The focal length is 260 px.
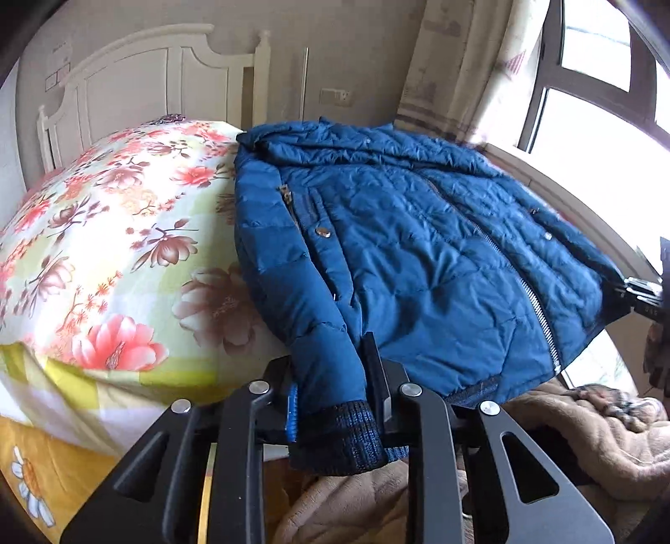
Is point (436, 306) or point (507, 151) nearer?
point (436, 306)

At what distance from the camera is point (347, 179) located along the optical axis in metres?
0.295

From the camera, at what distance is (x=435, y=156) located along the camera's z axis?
15.53 inches

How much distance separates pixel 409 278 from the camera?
0.180 m

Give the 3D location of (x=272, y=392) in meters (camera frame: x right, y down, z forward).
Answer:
(-0.021, 0.039, 0.077)

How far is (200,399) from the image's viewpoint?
119 mm

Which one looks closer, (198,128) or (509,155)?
(198,128)

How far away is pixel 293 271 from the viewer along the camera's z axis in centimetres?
13.8

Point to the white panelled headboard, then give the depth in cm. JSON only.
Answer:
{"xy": [168, 84], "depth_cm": 78.5}

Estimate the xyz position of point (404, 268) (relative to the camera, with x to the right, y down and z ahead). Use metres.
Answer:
(0.050, -0.005, 0.186)

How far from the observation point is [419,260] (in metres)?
0.194

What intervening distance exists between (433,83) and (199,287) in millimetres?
1197

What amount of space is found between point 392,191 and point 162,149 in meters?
0.378

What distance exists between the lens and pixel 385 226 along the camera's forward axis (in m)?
0.224

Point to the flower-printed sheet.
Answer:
[105, 251]

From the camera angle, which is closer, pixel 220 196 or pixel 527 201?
pixel 220 196

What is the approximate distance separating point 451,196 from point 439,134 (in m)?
0.829

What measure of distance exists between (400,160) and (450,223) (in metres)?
0.183

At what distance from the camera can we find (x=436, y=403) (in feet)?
0.225

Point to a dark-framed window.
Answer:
[595, 84]
